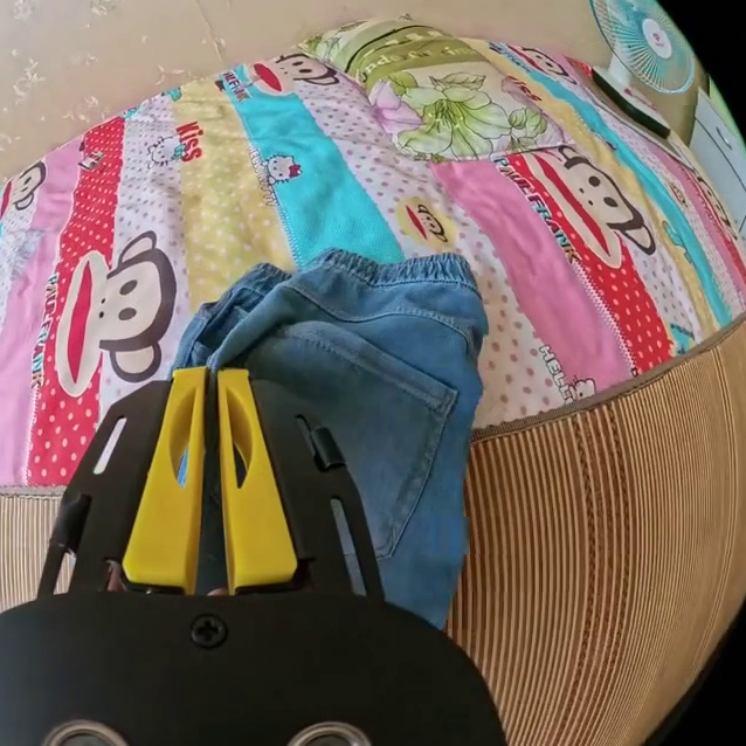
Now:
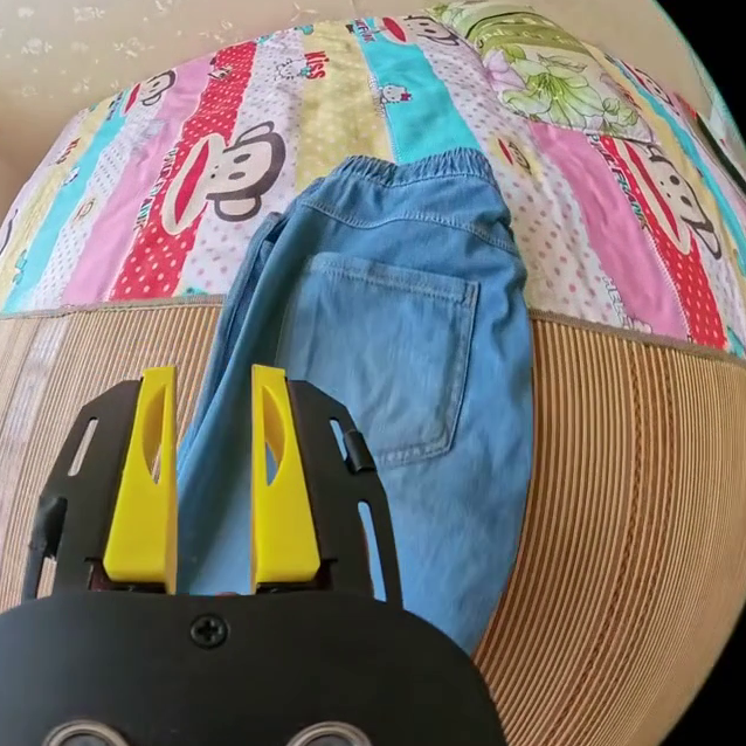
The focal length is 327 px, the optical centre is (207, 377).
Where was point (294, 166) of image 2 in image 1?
[187, 297]
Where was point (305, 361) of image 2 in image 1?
hidden
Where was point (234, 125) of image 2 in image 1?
[113, 238]
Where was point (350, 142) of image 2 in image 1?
[243, 250]
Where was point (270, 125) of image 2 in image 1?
[152, 237]
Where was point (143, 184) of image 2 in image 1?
[30, 323]
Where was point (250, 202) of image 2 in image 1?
[148, 354]
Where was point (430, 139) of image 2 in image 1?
[332, 226]
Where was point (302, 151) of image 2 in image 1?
[192, 273]
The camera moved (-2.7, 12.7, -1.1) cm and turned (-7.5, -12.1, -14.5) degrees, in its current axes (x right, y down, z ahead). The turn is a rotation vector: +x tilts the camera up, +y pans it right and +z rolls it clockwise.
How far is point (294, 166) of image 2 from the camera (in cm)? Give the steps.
In image 1: (187, 297)
Lens distortion: too large to triangulate
Depth ≈ 33.5 cm
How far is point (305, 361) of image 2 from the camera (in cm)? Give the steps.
In image 1: hidden, so can't triangulate
Depth ≈ 24.1 cm
